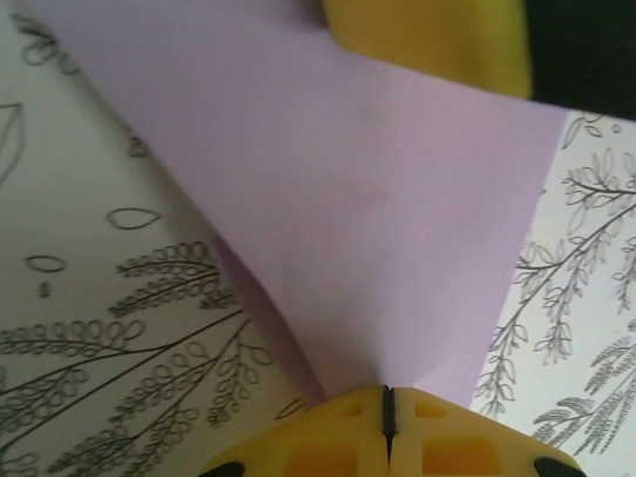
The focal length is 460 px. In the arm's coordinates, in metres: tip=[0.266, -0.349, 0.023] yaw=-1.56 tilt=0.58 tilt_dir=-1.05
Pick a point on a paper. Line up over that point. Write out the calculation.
Paper: at (351, 194)
Where the gripper would land: (373, 396)
Gap right in the picture ≈ -0.006 m
Gap up in the picture ≈ 0.044 m
Picture right, in the arm's axes = (cos(yaw), sin(yaw)) = (cos(-1.56), sin(-1.56)) = (0.011, -1.000)
Picture up, in the arm's axes = (-sin(yaw), cos(yaw)) = (1.000, 0.011)
Move = gap right · picture right + gap up · picture up = -0.006 · (0.011, -1.000) + 0.044 · (1.000, 0.011) = (0.044, 0.006) m
Target = tip + move = (0.266, -0.349) + (0.044, 0.006) = (0.310, -0.343) m
Length of the move = √(0.044² + 0.006²) = 0.044 m
Lined up before the move (within 0.02 m)? 0.044 ≥ 0.02, so no
